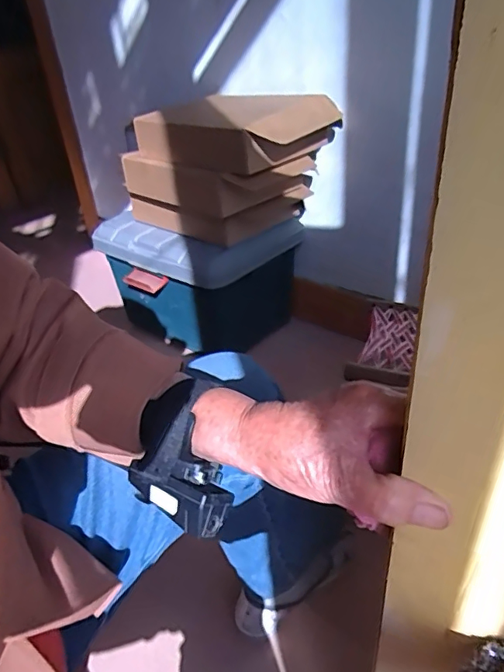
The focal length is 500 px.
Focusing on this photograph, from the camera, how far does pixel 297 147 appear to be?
3.424 ft

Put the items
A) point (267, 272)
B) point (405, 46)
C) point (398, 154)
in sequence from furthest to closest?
1. point (267, 272)
2. point (398, 154)
3. point (405, 46)

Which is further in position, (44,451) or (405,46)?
(405,46)

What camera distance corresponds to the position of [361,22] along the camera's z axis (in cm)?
110.7

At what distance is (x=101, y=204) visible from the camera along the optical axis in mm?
1945

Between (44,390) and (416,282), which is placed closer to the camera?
(44,390)

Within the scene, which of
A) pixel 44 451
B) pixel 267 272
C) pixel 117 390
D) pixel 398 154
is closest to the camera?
pixel 117 390

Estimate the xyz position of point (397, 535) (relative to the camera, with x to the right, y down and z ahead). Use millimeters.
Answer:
(76, 104, 262)

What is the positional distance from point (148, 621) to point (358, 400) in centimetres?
66.9

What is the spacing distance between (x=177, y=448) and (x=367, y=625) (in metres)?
0.614

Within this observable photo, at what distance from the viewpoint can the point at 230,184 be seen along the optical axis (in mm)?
1001

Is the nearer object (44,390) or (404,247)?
(44,390)

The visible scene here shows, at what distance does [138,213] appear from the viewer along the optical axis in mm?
1330

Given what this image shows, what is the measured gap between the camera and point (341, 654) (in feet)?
2.347

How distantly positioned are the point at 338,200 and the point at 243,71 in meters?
0.399

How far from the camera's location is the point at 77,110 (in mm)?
1757

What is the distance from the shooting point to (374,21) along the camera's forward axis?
1.076 metres

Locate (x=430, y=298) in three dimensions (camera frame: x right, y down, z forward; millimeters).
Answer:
(65, -14, 184)

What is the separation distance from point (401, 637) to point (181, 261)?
3.145 feet

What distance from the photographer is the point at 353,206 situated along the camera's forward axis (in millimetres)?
1275

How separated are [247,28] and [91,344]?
116.1cm

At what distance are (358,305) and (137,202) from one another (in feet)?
2.131

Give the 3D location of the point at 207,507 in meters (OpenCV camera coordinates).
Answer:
(-0.027, 0.105, 0.306)
